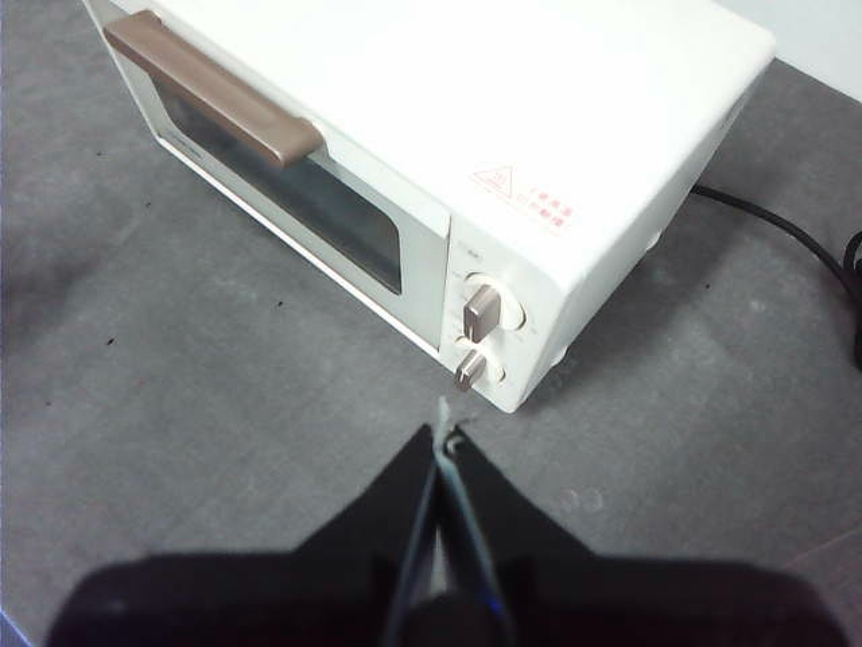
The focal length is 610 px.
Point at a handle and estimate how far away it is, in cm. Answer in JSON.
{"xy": [209, 88], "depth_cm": 30.0}
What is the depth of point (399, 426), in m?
0.426
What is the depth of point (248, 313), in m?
0.457
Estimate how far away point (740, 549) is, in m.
0.402
